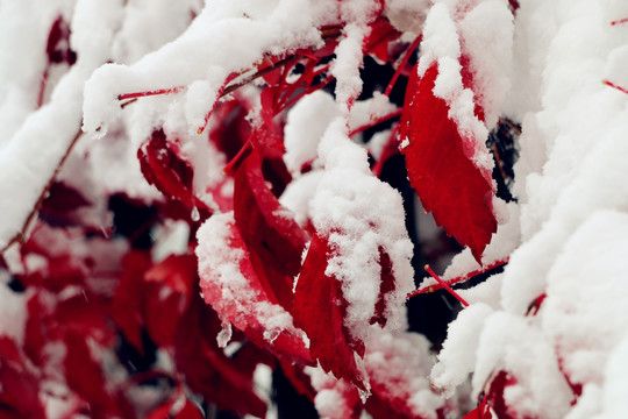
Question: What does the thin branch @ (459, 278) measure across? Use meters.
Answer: 0.003

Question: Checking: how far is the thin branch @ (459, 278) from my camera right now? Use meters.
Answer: 0.340

